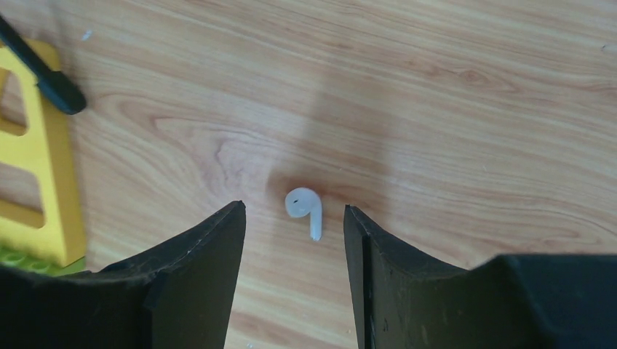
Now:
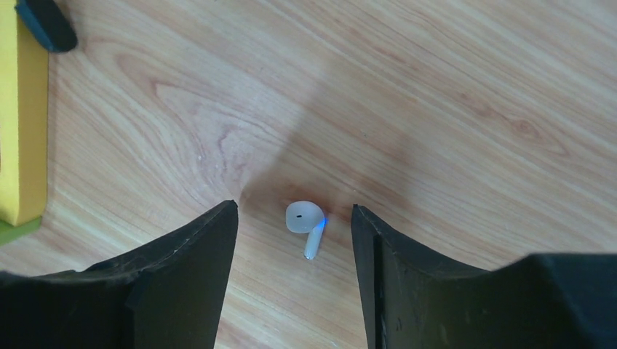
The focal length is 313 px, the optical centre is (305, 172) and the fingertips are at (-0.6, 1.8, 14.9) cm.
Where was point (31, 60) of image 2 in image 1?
[55, 125]
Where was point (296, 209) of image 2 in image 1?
[293, 196]
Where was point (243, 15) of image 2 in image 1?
[210, 45]
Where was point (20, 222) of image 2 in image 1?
[68, 263]
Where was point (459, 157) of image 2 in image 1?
[423, 116]
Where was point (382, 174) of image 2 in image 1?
[360, 149]
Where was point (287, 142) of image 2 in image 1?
[272, 141]
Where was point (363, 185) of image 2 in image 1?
[346, 162]
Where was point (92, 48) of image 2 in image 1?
[99, 103]
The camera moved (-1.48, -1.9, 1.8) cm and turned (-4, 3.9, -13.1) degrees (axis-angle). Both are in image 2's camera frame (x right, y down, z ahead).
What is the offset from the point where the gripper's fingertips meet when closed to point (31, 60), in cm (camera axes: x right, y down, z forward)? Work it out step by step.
Same point in image 1: (55, 125)
Lens distortion: small
With the camera's turn undone = (55, 125) rotated by (4, -3.9, 13.1) degrees = (34, 36)
Shift in y = 36 - 60 = -24 px
Pixels from centre = 36 - 172 = -136 px
Depth = (focal length * move down - pixels from centre * move ahead) / shift = (313 * (-1.9) - (-136) * 1.8) / (-24) = (-594.7 - (-244.8)) / (-24) = -349.9 / (-24) = 14.6 cm
Right of the camera = (x - centre x) * depth / focal length = (31 - 305) * 14.6 / 313 = -12.8 cm
Down from the camera = (y - centre y) * depth / focal length = (60 - 172) * 14.6 / 313 = -5.2 cm
From the fingertips = (right, down, depth) - fingertips = (-12.8, -5.2, 14.6) - (-0.6, 1.8, 14.9) = (-12.2, -7.0, -0.3) cm
Between the fingers? no
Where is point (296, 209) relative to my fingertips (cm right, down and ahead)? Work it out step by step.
Same point in image 1: (293, 196)
Lens distortion: small
With the camera's turn undone = (293, 196) rotated by (4, -3.9, 13.1) degrees = (269, 169)
Shift in y = 169 - 209 = -40 px
Pixels from centre = 169 - 172 = -3 px
Depth = (focal length * move down - pixels from centre * move ahead) / shift = (313 * (-1.9) - (-3) * 1.8) / (-40) = (-594.7 - (-5.4)) / (-40) = -589.3 / (-40) = 14.7 cm
Right of the camera = (x - centre x) * depth / focal length = (296 - 305) * 14.7 / 313 = -0.4 cm
Down from the camera = (y - centre y) * depth / focal length = (209 - 172) * 14.7 / 313 = 1.7 cm
From the fingertips = (right, down, depth) - fingertips = (-0.4, 1.7, 14.7) - (-0.6, 1.8, 14.9) = (0.2, -0.1, -0.2) cm
Between the fingers? yes
